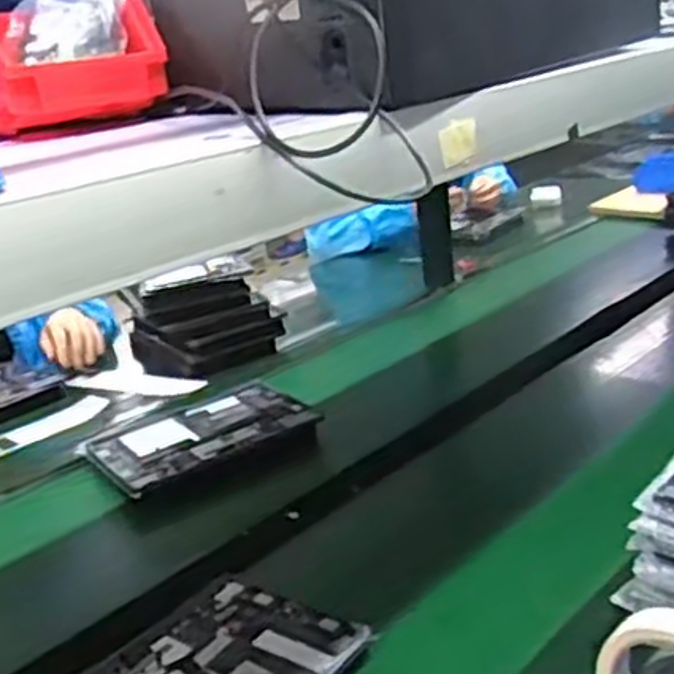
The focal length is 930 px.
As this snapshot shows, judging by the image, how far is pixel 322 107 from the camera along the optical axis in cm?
54.0

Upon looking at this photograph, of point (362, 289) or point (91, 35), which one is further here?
point (362, 289)

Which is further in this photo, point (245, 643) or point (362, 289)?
point (362, 289)

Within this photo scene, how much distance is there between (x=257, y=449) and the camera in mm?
1176

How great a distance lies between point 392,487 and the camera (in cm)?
172.2

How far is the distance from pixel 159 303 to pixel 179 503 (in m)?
0.41

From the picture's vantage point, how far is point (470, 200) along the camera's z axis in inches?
84.40

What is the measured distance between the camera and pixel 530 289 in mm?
1787

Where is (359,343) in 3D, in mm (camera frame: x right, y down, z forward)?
(38, 9, 1572)

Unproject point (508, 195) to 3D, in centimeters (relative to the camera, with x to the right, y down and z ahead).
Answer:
(39.9, -32.9, 214.5)

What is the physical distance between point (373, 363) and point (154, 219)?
3.853ft

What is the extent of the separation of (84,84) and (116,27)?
0.06m

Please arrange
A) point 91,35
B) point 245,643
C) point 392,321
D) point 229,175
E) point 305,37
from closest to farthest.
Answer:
point 229,175 < point 305,37 < point 91,35 < point 245,643 < point 392,321

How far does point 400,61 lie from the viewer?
51.2 cm

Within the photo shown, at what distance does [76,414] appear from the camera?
1.31 m

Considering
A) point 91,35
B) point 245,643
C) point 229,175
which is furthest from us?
point 245,643

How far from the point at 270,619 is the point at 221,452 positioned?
36.5 centimetres

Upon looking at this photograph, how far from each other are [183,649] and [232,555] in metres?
0.17

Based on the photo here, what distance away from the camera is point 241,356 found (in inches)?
58.42

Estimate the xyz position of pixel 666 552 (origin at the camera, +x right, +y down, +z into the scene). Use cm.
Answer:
(25.9, 16.8, 73.0)

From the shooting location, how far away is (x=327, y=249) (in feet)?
6.70

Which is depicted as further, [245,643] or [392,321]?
[392,321]

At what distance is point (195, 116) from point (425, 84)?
157 millimetres
